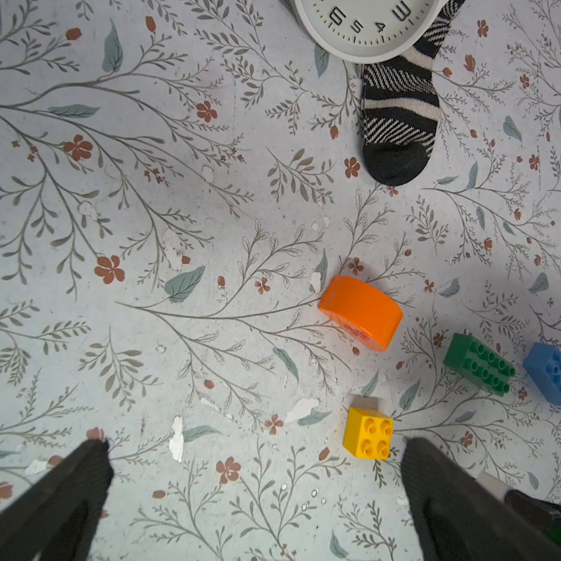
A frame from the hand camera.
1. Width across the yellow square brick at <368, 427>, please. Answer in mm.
It's about 37 millimetres across.
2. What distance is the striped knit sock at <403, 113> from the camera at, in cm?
It's roughly 26.6 centimetres from the lens.
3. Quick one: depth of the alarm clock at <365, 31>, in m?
0.231 metres, roughly.
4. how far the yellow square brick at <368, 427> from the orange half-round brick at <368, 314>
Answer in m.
Looks like 0.089 metres.
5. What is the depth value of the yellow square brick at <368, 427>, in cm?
The depth is 25.1 centimetres.
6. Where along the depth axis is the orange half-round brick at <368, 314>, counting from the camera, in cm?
Estimated at 23.2 centimetres.
